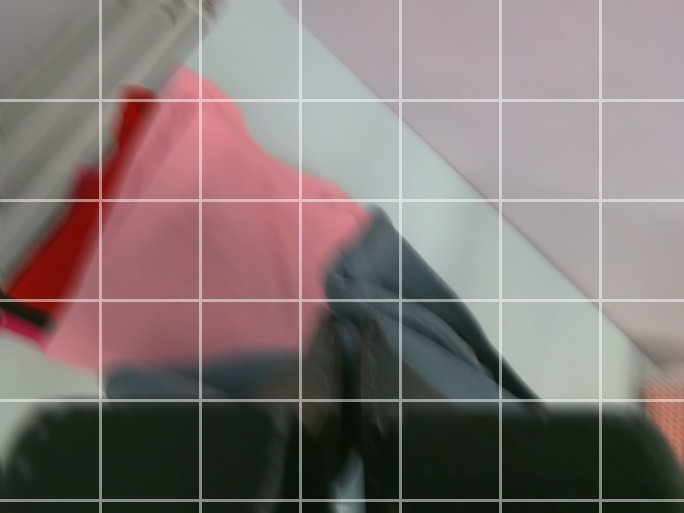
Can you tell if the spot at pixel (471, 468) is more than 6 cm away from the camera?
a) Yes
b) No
b) No
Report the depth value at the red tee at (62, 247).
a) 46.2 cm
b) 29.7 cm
b) 29.7 cm
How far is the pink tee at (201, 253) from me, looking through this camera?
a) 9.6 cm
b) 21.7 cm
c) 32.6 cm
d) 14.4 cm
c) 32.6 cm
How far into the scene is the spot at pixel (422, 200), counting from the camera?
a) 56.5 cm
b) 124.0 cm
a) 56.5 cm
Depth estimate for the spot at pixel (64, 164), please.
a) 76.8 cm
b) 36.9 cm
b) 36.9 cm
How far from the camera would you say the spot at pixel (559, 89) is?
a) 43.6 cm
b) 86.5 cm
a) 43.6 cm
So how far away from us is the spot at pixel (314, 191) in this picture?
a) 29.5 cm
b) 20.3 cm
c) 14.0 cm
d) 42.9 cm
d) 42.9 cm
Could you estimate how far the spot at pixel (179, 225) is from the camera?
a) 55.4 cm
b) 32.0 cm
b) 32.0 cm
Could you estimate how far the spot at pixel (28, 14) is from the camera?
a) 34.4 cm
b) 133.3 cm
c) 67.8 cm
a) 34.4 cm
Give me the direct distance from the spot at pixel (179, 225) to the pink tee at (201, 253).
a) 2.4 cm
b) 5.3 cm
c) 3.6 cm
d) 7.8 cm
a) 2.4 cm
